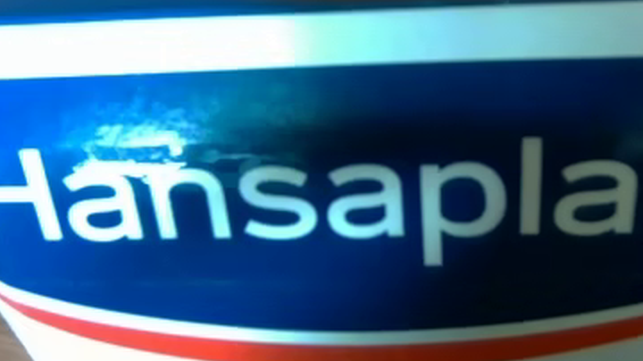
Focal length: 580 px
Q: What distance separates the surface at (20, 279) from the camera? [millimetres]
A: ~52 mm
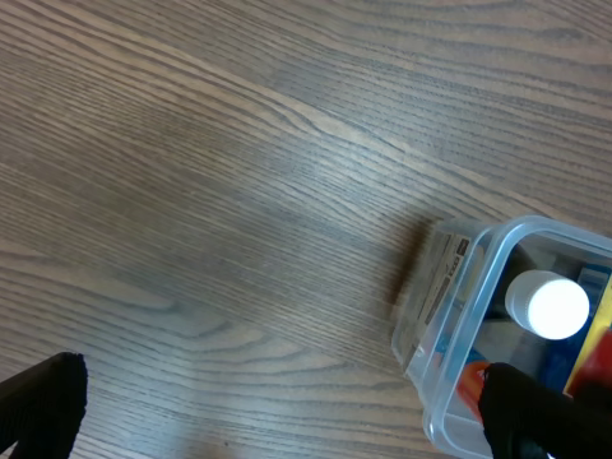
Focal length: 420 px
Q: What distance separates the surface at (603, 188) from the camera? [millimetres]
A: ~319 mm
